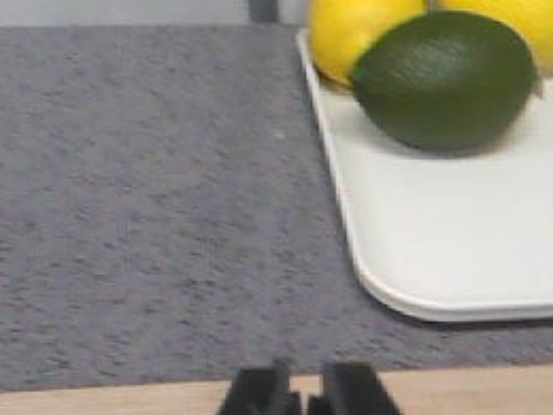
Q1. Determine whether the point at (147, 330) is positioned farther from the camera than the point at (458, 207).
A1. no

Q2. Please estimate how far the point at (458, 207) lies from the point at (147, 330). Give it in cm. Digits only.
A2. 15.5

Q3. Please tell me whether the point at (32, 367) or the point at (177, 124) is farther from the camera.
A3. point at (177, 124)

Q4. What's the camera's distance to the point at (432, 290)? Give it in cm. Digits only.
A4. 41.0

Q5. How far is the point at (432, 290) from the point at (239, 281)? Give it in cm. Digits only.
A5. 7.7

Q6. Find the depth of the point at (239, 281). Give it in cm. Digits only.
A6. 41.4

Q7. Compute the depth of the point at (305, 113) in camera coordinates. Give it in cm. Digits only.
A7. 53.1

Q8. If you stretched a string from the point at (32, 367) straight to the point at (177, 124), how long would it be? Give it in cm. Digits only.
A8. 17.9

